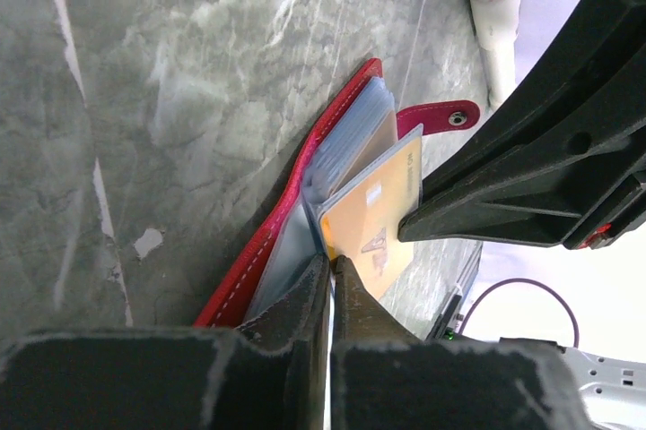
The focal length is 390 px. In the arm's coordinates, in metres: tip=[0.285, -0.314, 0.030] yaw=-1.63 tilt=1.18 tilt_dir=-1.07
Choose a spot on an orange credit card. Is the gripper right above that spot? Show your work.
Orange credit card: pixel (371, 219)
Spot straight below the gripper: (298, 253)
Gap right in the picture ≈ 0.016 m
Gap up in the picture ≈ 0.013 m
Picture right, in the arm's axes = (cos(yaw), sin(yaw)) = (cos(-1.63), sin(-1.63)) = (-0.059, -0.998)
Picture up, in the arm's axes = (-sin(yaw), cos(yaw)) = (0.998, -0.059)
Move = gap right × picture right + gap up × picture up = 0.016 × (-0.059, -0.998) + 0.013 × (0.998, -0.059) = (0.012, -0.017) m
Target = tip + move = (0.285, -0.314) + (0.012, -0.017) = (0.297, -0.331) m
Length of the move = √(0.012² + (-0.017)²) = 0.021 m
Lined up (within 0.02 m)? 0.021 ≥ 0.02, so no
